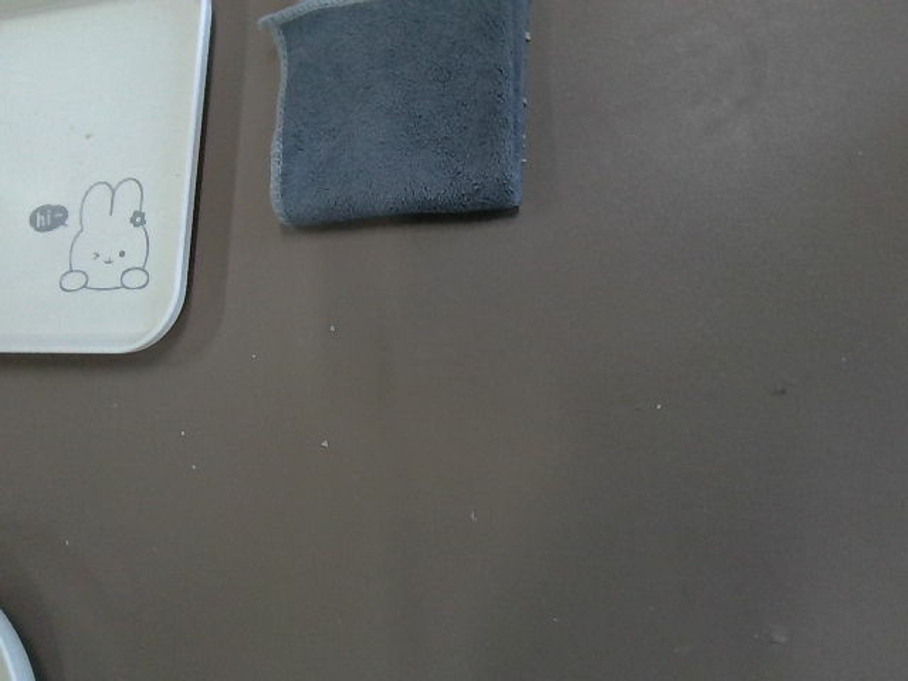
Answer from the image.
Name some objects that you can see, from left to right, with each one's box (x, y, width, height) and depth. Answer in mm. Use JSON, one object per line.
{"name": "white tray", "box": [0, 0, 211, 353], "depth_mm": 382}
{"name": "gray cloth", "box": [262, 0, 267, 226], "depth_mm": 318}

